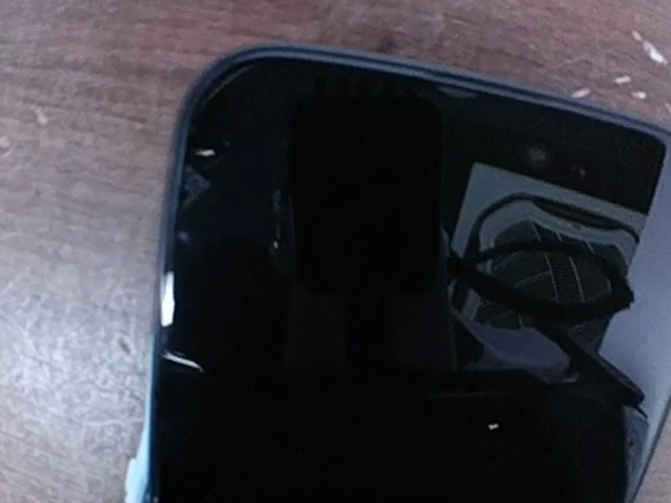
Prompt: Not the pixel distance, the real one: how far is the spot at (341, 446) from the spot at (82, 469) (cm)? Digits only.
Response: 4.9

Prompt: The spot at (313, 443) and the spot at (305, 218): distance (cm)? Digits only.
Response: 3.3

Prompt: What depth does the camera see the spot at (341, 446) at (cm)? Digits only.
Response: 8.0

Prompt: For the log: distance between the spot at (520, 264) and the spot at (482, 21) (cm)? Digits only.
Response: 3.9

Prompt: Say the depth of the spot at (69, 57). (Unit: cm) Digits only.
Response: 8.2

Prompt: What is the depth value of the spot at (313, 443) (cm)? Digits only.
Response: 8.0

